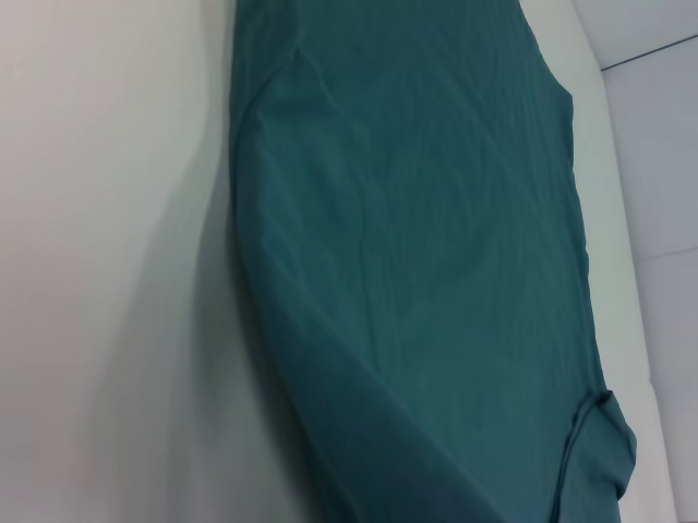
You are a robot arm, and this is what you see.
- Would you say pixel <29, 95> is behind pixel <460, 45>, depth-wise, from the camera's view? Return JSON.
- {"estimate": false}
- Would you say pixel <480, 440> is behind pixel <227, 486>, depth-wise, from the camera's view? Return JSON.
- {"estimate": true}
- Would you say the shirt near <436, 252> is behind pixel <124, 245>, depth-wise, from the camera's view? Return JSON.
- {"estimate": true}
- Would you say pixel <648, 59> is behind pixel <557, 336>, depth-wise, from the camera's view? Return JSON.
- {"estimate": true}
